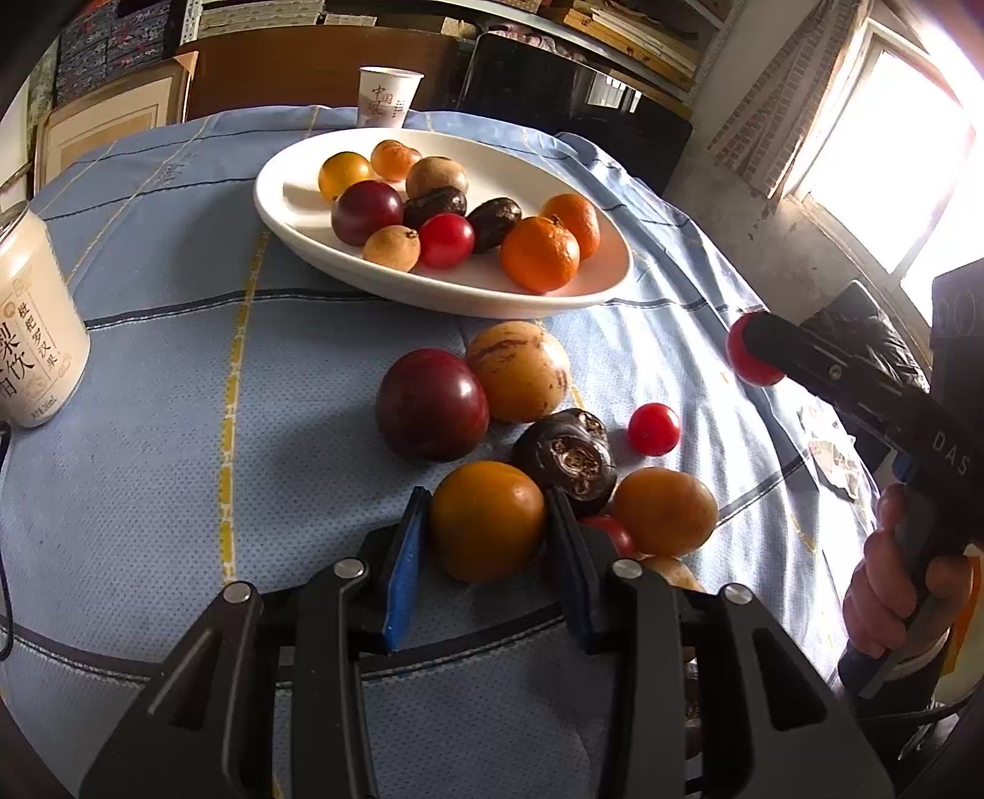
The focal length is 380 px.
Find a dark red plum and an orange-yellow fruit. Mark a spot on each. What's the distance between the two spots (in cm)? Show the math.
Dark red plum: pixel (432, 404), depth ≈ 11.7 cm
Orange-yellow fruit: pixel (486, 529), depth ≈ 10.1 cm
Offset across the image ≈ 3.9 cm
Depth offset = 11.7 - 10.1 = 1.6 cm
Straight-line distance = sqrt(offset across the image^2 + depth offset^2) = sqrt(3.9^2 + 1.6^2) = 4.2 cm
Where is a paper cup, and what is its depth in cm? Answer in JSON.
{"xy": [390, 99], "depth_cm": 30.0}
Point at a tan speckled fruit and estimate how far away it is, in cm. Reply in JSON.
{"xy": [518, 370], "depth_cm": 14.1}
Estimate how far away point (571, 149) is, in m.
0.506
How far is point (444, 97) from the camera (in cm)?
89.8
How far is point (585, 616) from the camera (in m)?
0.067
